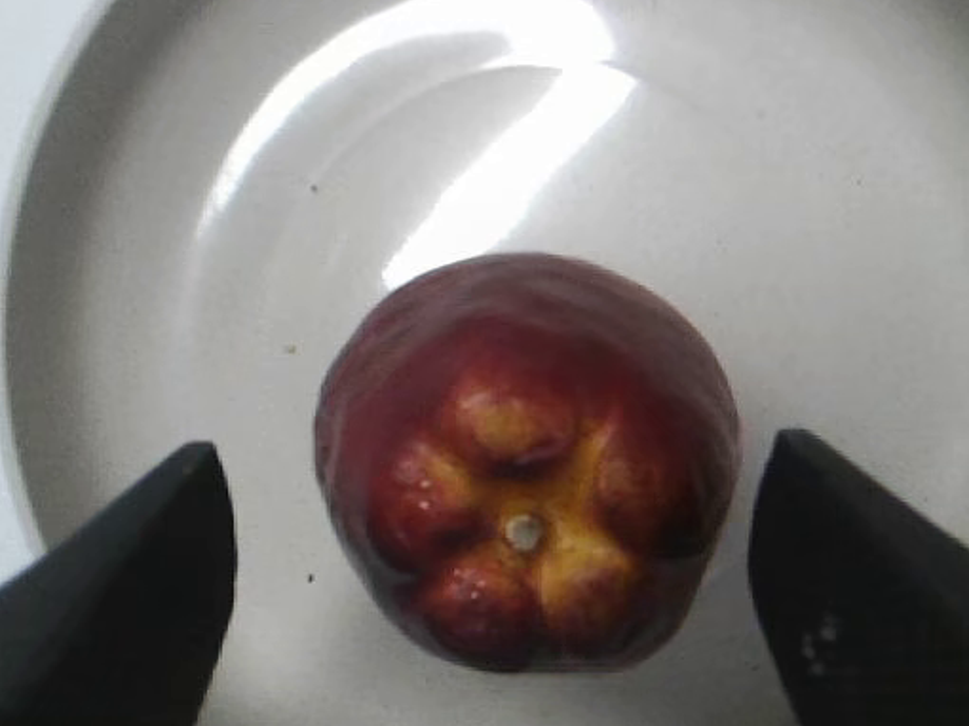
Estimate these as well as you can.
how to center the jaws on the beige plate at [882, 185]? left or right, up or down, how much
(in centimeters) No need to be exact. Tell me briefly.
=> About 7 cm to the right and 3 cm up.
Report the distance the beige plate at [882, 185] lies ahead of the fingertips along the gripper's heading. (in centimeters) No need to be exact. Tell me briefly.
=> Something like 6 cm.
